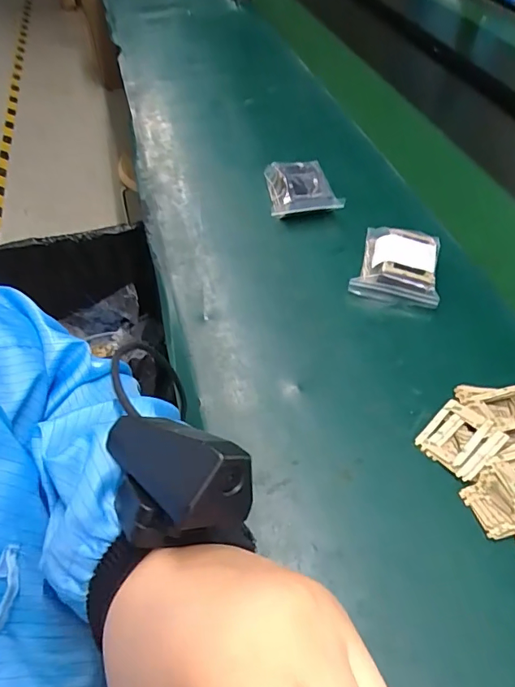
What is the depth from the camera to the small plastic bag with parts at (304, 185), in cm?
62.3
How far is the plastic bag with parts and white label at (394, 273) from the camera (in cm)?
52.2
